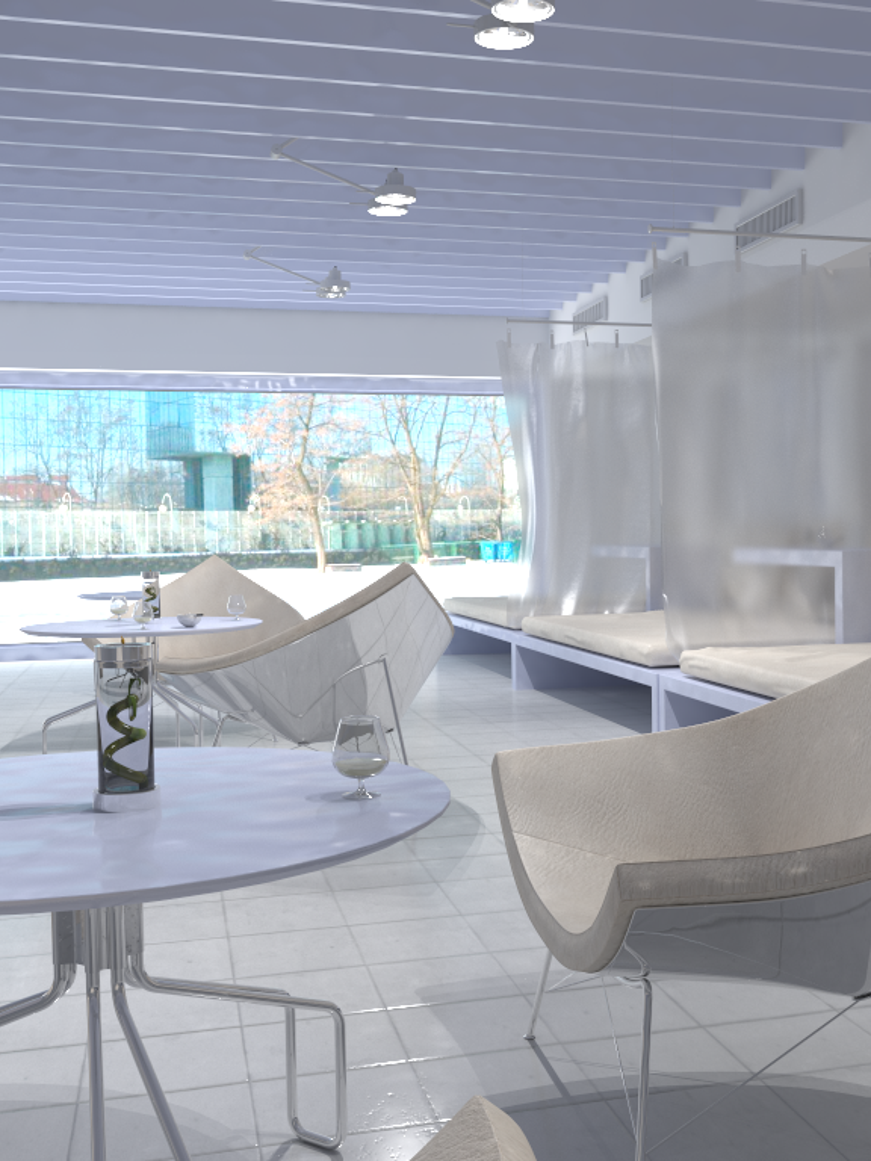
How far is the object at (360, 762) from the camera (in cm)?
157.5
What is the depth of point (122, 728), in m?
1.49
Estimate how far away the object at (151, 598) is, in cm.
479.5
